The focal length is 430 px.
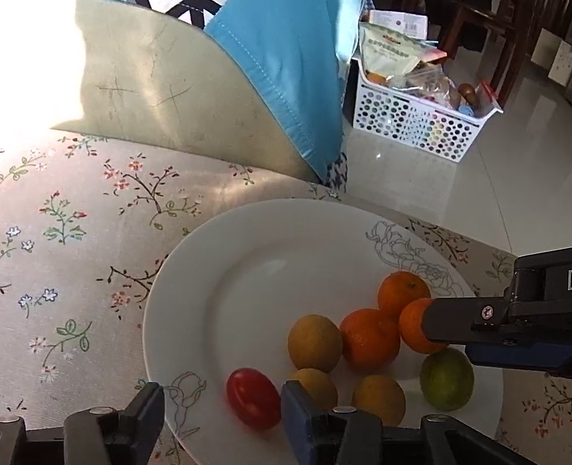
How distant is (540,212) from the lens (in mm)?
1155

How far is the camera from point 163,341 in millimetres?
194

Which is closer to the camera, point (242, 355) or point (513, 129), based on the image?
point (242, 355)

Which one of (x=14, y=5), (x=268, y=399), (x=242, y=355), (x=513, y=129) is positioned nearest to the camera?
(x=268, y=399)

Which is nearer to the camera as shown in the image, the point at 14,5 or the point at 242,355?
the point at 242,355

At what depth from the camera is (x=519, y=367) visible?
17.0cm

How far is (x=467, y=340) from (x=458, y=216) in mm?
939

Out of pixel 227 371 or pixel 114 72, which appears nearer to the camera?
pixel 227 371

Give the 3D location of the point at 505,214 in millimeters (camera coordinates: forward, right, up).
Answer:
(1070, 602, 66)

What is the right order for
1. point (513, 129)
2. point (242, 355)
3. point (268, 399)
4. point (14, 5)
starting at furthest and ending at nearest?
point (513, 129)
point (14, 5)
point (242, 355)
point (268, 399)

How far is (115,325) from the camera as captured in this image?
0.689 feet

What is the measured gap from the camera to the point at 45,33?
0.28 metres

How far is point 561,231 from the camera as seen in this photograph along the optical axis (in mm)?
1114

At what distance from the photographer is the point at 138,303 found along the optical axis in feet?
0.73

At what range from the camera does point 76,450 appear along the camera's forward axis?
2.83 inches

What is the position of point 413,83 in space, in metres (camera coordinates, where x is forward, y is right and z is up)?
(1.082, 0.349, 0.406)

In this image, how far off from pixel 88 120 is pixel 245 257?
0.19m

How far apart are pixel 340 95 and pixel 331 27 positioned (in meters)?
0.05

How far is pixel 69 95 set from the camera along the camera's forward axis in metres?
0.31

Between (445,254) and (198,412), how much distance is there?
0.708 ft

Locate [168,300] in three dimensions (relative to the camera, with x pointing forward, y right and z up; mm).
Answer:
(212, -60, -35)

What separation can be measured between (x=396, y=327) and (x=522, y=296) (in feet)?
0.37

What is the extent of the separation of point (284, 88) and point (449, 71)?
7.109 feet
